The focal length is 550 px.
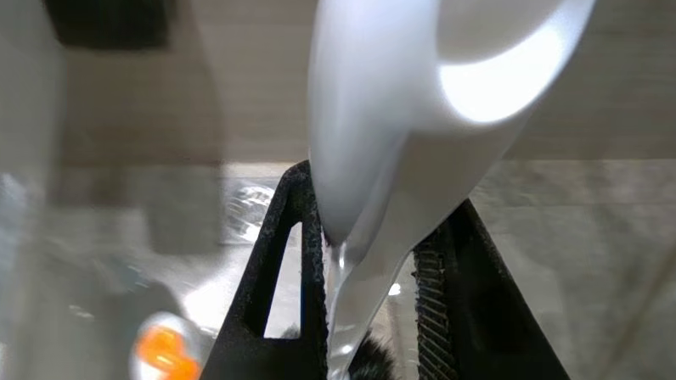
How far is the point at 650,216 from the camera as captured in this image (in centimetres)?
79.9

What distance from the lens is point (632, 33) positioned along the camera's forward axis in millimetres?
592

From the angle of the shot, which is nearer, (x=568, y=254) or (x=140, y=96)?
(x=140, y=96)

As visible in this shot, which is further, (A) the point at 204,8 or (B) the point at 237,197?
(B) the point at 237,197

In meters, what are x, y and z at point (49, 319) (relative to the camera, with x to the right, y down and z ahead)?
(-0.346, 0.155, 0.634)

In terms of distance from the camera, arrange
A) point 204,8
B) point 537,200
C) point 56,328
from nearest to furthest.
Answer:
point 204,8
point 56,328
point 537,200

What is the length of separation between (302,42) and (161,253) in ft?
1.127

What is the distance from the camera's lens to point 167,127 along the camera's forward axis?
66.4cm

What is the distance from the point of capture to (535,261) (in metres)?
0.750

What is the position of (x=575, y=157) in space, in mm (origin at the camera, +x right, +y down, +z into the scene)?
(350, -48, 822)

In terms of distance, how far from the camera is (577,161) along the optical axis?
2.722 feet

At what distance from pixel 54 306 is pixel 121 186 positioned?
182mm

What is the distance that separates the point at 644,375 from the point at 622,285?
0.118 m

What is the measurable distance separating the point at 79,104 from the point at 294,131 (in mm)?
257

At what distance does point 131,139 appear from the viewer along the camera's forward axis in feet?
2.221

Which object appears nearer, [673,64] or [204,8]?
[204,8]

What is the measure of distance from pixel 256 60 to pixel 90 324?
37.8 cm

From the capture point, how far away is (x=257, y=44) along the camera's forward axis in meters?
0.561

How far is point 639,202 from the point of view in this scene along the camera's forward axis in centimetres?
80.7

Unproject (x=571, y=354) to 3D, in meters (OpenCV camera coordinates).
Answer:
(0.298, 0.210, 0.701)

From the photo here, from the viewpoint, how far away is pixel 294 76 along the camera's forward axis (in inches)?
24.05

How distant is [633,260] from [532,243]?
0.143 meters

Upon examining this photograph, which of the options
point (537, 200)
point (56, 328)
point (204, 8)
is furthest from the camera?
point (537, 200)
